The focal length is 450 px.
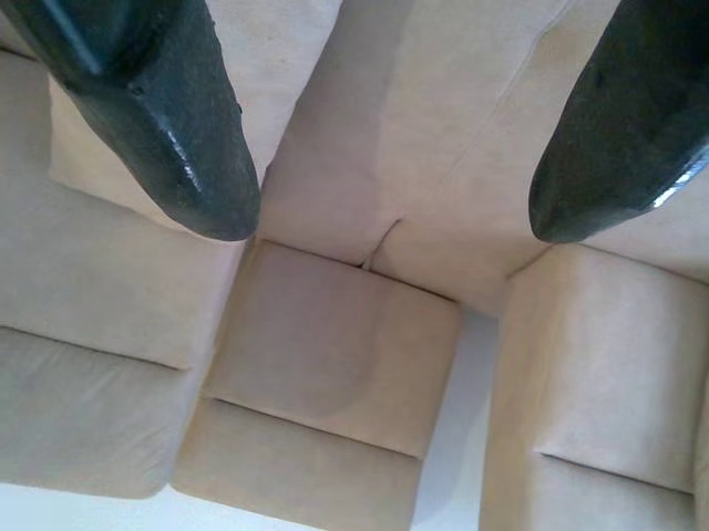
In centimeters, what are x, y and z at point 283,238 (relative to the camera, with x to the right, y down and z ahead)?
(-16.0, -5.2, 102.4)

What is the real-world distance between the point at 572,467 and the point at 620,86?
899 mm

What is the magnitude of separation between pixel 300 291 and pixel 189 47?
0.990 metres

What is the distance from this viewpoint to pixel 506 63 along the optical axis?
53.4 cm

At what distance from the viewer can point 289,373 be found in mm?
966

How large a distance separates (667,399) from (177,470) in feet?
3.027

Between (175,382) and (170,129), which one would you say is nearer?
(170,129)

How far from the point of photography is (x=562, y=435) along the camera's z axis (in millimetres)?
802

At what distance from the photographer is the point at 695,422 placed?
2.761ft

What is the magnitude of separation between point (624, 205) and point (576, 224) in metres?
0.013

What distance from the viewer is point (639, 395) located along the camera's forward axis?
0.826 meters

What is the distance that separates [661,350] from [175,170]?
3.284ft

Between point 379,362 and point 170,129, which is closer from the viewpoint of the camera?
point 170,129

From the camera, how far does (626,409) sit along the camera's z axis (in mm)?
818

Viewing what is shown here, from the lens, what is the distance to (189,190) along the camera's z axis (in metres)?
0.072

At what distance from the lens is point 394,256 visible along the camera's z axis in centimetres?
100.0

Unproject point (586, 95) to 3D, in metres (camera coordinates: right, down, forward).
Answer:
(0.042, -0.030, 0.079)

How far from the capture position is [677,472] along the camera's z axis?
0.819 m

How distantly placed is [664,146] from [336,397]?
957 mm

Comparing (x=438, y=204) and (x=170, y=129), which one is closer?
(x=170, y=129)

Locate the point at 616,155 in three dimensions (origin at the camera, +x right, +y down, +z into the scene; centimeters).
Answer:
(4.2, -1.7, 7.1)
